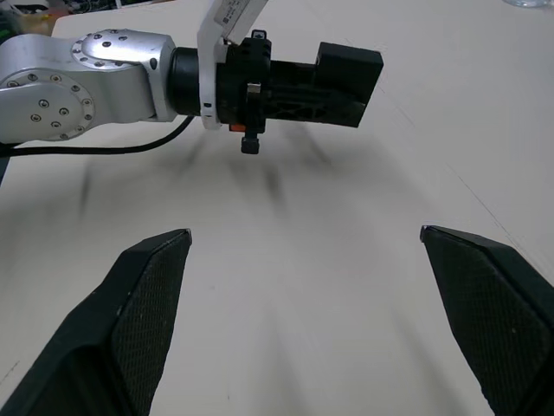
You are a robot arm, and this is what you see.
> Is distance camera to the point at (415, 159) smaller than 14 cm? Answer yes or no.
No
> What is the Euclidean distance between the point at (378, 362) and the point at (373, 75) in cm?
17.7 cm
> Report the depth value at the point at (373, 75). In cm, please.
22.4 cm
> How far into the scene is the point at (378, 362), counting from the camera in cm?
19.0 cm
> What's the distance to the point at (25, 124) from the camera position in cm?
22.4 cm
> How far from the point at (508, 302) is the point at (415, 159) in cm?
25.6 cm
